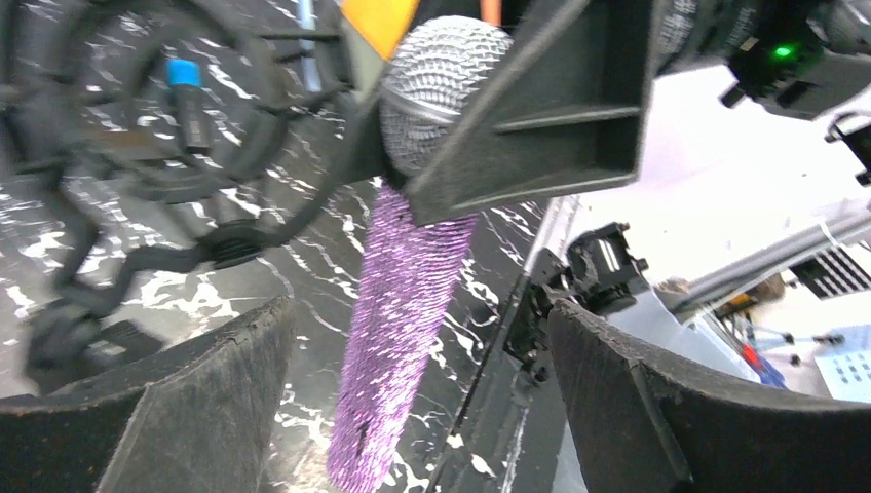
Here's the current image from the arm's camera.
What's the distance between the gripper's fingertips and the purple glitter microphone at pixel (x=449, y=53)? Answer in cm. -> 7.9
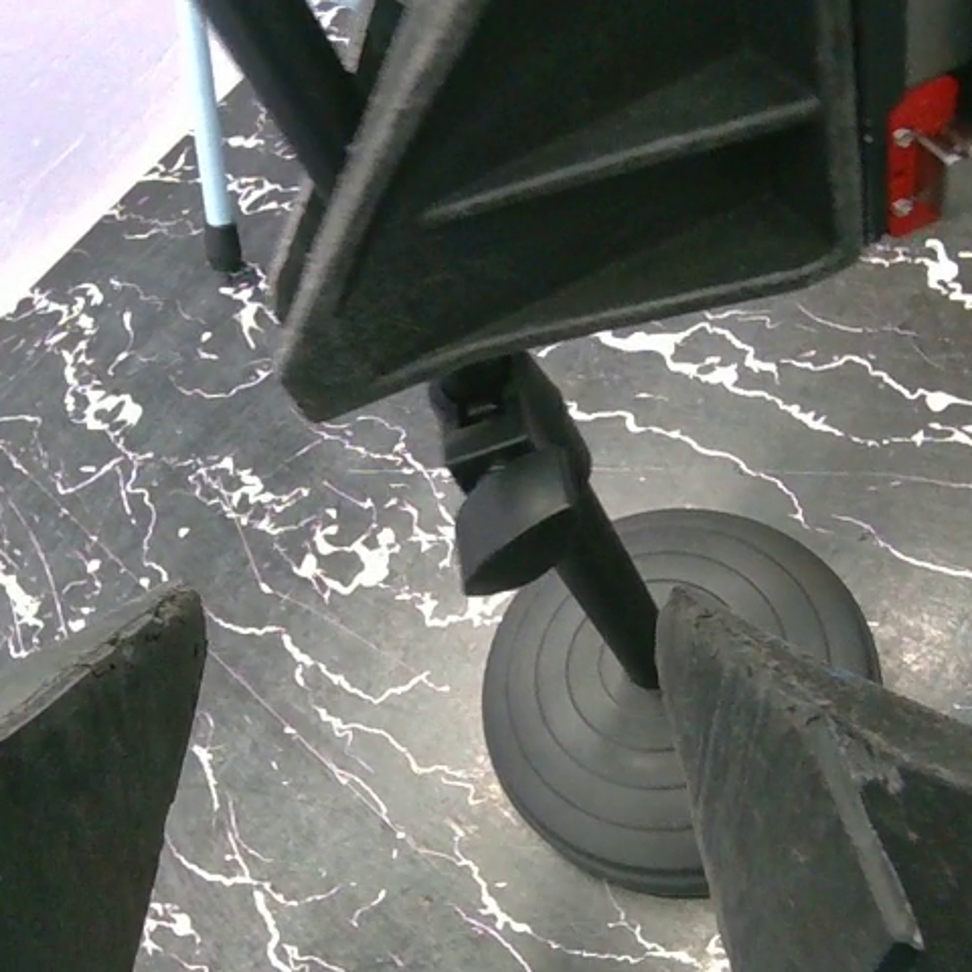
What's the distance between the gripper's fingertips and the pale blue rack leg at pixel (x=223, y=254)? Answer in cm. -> 37.4
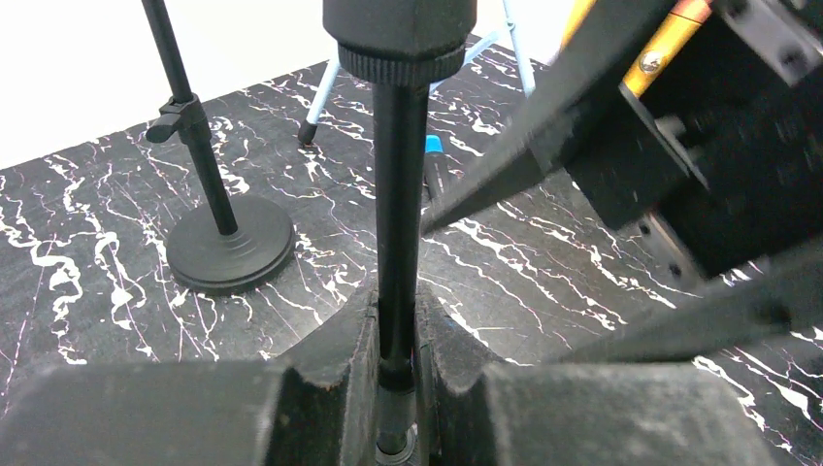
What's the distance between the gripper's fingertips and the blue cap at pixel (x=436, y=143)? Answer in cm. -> 37.0
